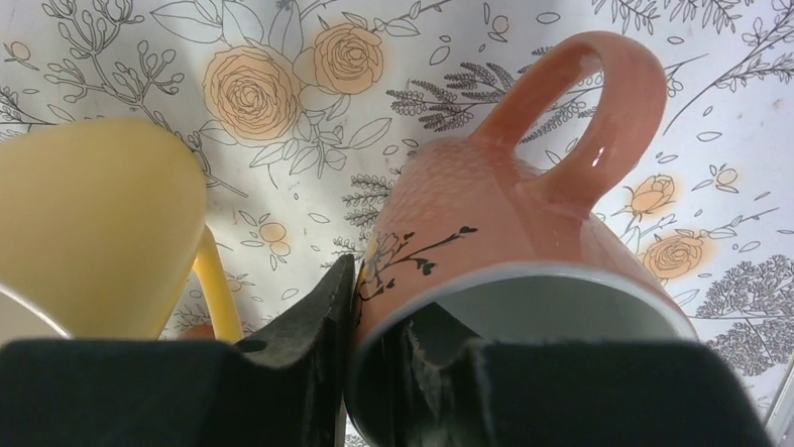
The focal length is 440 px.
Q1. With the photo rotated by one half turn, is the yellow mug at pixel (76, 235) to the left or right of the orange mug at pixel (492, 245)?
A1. right

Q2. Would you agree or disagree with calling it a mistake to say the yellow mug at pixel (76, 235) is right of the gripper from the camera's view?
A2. agree

